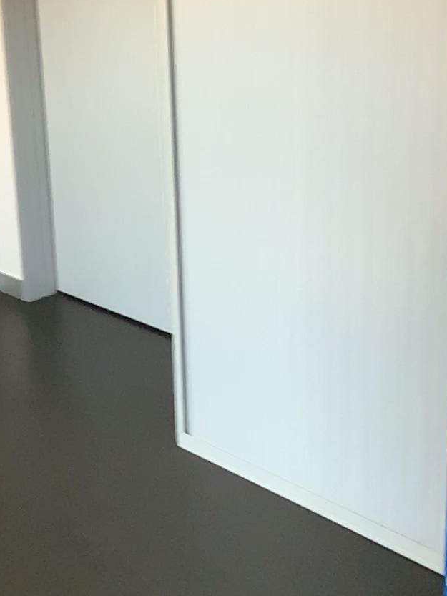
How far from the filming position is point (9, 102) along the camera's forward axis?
424 centimetres

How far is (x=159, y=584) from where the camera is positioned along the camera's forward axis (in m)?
2.71

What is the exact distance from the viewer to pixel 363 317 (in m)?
2.71

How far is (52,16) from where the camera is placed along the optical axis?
413cm

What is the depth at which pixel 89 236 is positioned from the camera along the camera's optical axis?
431 centimetres

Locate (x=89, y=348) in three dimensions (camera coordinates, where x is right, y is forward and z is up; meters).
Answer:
(-0.47, 4.02, -0.18)

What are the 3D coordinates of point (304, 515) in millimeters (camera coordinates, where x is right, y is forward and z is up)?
(210, 2985, -561)

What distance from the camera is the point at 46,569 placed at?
2.77 metres

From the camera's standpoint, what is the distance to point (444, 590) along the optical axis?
243 cm

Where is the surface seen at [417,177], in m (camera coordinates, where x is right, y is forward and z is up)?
(0.43, 2.49, 0.26)

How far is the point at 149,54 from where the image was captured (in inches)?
148

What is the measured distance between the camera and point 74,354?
3.97 metres
